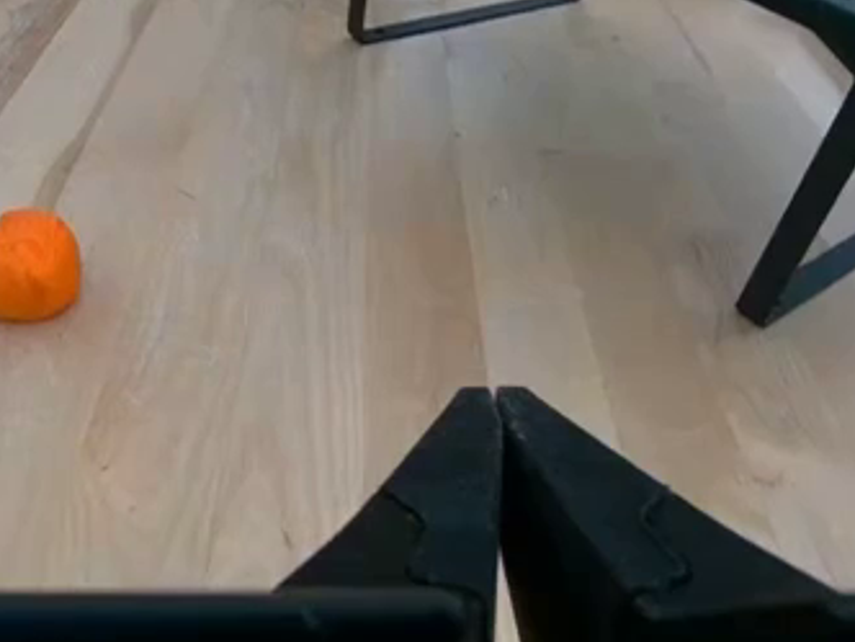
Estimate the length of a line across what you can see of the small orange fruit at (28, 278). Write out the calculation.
Physical span ≈ 4.2 cm
Edge pixels: (28, 210), (28, 321)
Span in pixels = 321 - 210 = 111 px
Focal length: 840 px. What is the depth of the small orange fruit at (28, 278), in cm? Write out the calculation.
Distance = focal length · physical span / span in pixels = 840 · 4.2 / 111 = 31.8 cm
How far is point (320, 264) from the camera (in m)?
0.361
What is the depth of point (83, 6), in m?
0.522
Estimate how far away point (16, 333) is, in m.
0.307
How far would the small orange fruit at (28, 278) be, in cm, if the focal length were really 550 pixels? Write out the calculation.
Distance = focal length · physical span / span in pixels = 550 · 4.2 / 111 = 20.8 cm
